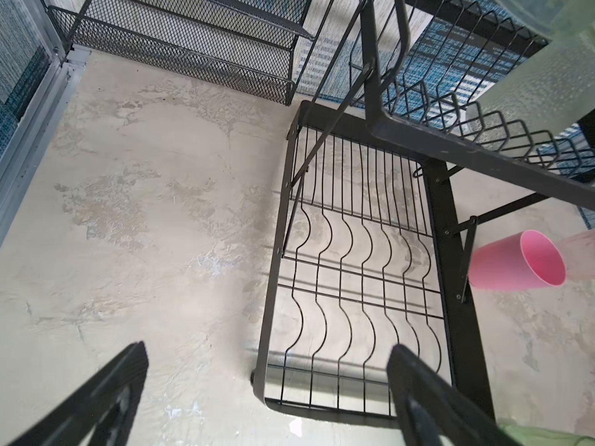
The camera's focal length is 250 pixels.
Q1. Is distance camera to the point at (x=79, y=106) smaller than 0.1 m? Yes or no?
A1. No

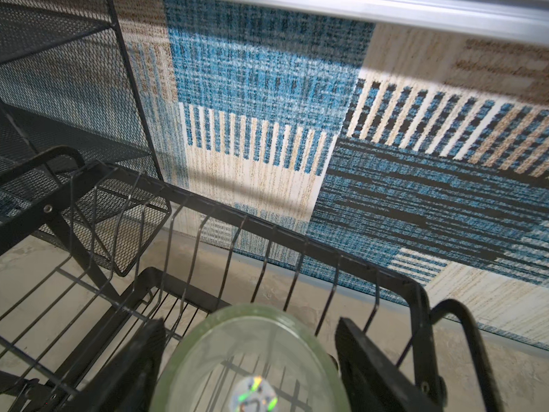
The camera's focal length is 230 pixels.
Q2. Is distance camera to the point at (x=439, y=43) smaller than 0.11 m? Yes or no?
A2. No

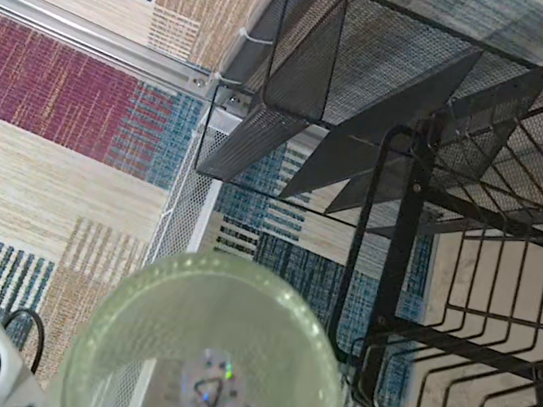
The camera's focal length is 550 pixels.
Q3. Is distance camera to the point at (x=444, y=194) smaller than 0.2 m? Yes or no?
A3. No

